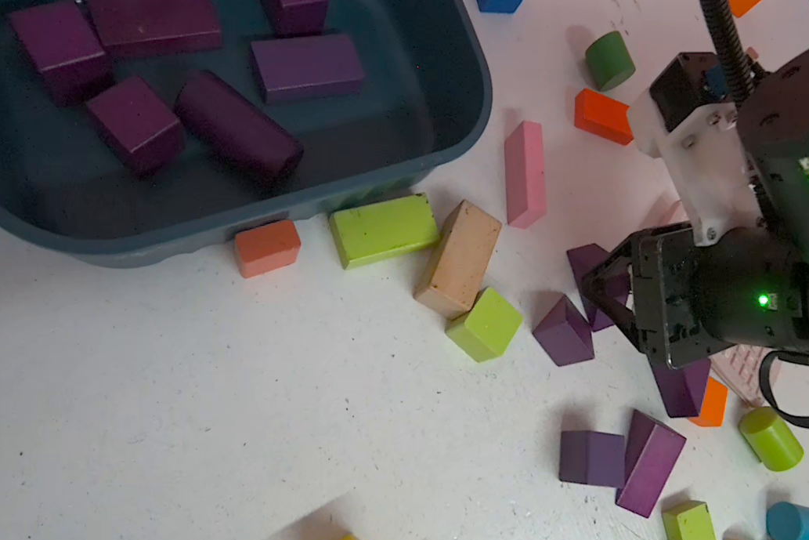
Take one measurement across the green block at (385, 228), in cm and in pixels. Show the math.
Actual size ≈ 6.0 cm
Edge pixels: (336, 242), (433, 216)
Apparent size = √((433 − 336)² + (242 − 216)²) = 100 px
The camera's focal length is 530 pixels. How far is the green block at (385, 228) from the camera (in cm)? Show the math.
Distance from the camera = focal length × actual size / apparent size = 530 × 6.0 / 100 = 31.8 cm
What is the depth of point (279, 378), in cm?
28.0
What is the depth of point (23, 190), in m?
0.245
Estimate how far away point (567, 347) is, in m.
0.333
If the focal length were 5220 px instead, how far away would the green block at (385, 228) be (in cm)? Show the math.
Distance from the camera = focal length × actual size / apparent size = 5220 × 6.0 / 100 = 313.2 cm
